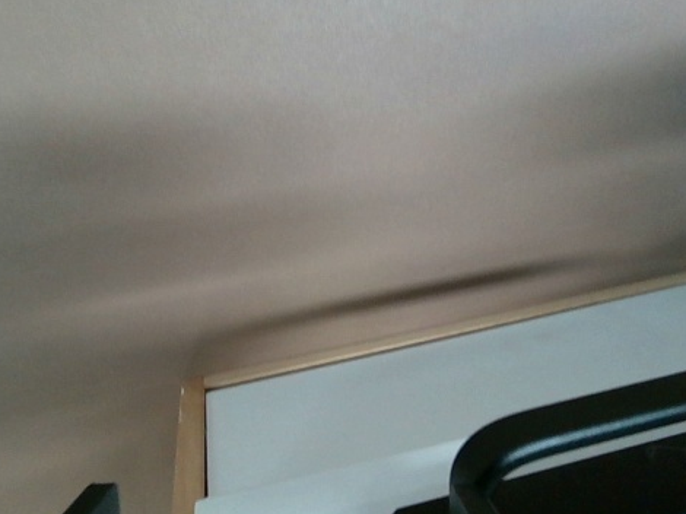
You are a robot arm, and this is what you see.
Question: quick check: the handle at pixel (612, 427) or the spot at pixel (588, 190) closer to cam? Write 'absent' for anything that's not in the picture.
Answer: the handle at pixel (612, 427)

